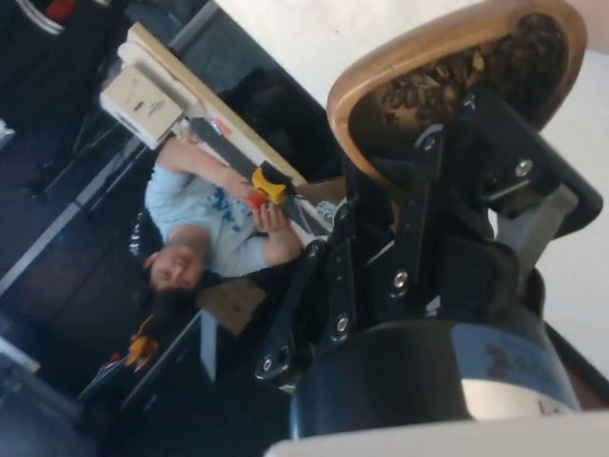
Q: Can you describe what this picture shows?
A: A black robotic gripper is beside a brown scoop-shaped container of dark bean-like pieces, while a person in a light blue shirt at a cluttered table handles something yellow and red in the background.
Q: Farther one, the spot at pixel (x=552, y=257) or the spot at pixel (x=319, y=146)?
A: the spot at pixel (x=319, y=146)
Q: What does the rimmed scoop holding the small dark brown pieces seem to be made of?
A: Wood, by its look
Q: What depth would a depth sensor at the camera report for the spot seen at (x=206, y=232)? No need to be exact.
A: about 195 cm
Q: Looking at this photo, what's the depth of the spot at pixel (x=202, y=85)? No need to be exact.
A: about 123 cm
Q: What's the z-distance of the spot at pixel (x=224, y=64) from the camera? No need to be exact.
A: about 256 cm
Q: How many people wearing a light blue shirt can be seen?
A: There is one person in a light blue shirt.
